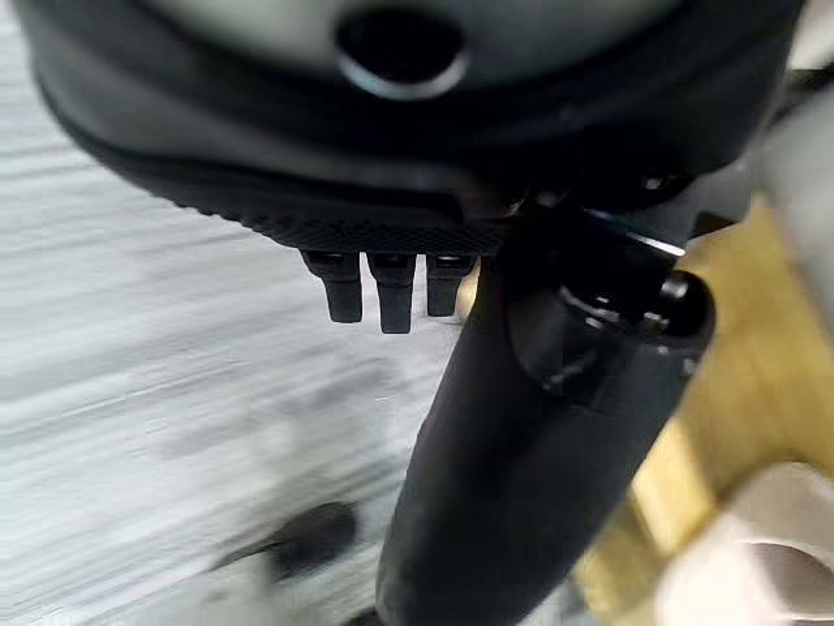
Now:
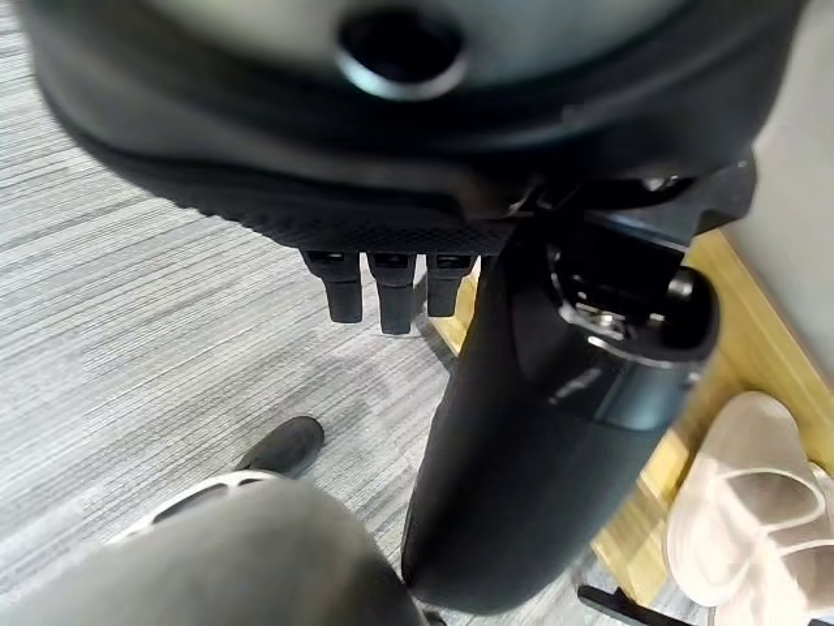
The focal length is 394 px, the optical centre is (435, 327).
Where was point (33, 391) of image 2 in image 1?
[35, 272]
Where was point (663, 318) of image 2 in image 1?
on the gripper
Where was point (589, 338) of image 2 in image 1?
on the gripper
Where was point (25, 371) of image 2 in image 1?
[34, 251]
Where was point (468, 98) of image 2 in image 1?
on the gripper
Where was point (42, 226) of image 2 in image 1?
hidden
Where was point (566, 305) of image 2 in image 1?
on the gripper
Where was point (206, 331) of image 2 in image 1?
[209, 258]
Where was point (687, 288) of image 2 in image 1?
on the gripper
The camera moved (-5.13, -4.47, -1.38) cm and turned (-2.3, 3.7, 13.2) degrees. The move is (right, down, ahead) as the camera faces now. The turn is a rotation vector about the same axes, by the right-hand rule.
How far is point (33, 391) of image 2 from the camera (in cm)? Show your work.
In image 1: (35, 272)
Lens distortion: small
Corrected for the turn = (35, 272) rotated by (2.3, -3.7, -13.2) degrees = (-25, 354)
Disparity in x = -25 - 33 = -58 px
Pixels from centre = -25 - 435 = -460 px
Depth = (focal length × move right - pixels from centre × move ahead) / disparity = (394 × (-5.13) - (-460) × (-1.38)) / (-58) = (-2021.22 - 634.8) / (-58) = -2656.02 / (-58) = 45.8 cm
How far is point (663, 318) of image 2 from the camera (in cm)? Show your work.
In image 1: it moves with the camera, so can't triangulate
Depth by eye ≈ 6.1 cm
